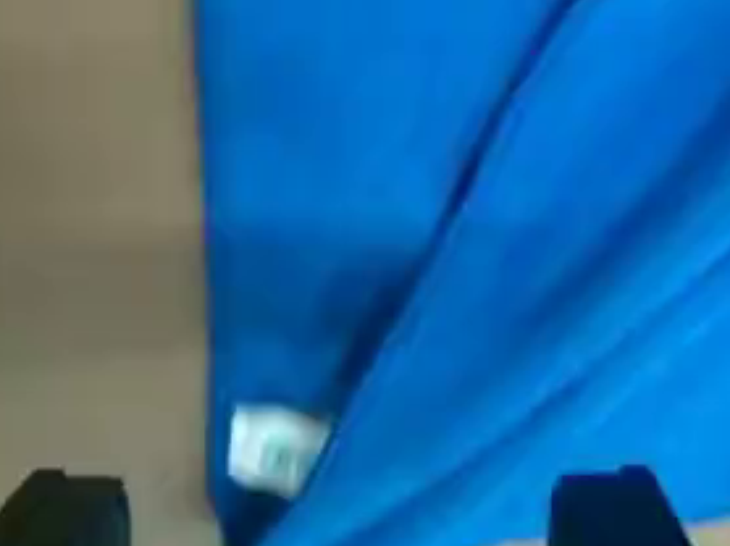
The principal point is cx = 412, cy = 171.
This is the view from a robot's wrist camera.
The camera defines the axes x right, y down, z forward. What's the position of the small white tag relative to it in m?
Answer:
(-0.036, 0.074, 0.275)
